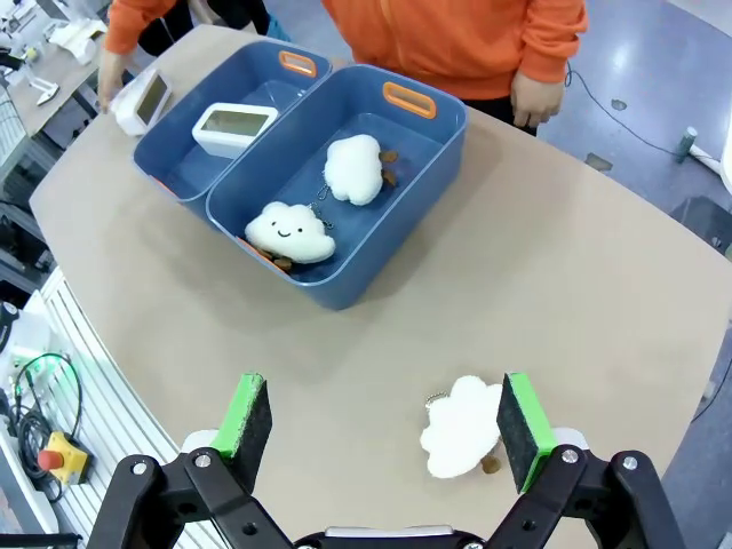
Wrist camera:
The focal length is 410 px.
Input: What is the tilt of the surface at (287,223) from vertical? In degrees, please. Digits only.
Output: 75
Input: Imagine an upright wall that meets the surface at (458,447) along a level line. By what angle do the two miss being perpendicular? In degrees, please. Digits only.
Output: 10
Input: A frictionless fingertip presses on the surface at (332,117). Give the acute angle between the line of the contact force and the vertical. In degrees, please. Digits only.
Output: 86
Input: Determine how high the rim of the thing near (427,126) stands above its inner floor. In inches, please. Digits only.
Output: 3
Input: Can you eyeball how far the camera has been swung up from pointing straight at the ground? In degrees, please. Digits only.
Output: 26
